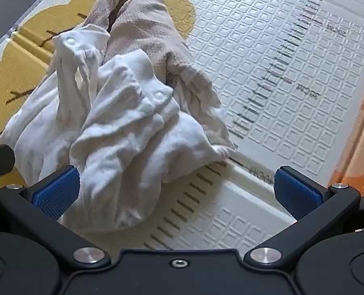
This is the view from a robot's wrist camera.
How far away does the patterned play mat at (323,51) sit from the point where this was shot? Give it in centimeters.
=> The camera is 33.6 cm from the patterned play mat at (323,51).
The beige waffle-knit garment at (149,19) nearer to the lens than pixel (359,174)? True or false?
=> False
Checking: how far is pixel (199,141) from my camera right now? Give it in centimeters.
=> Roughly 27.0 cm from the viewpoint.
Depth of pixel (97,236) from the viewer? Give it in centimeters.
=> Pixel (97,236) sits about 29.6 cm away.
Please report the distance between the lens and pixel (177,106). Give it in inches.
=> Approximately 11.0 in.
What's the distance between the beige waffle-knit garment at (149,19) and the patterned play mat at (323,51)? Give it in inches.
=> 8.6 in
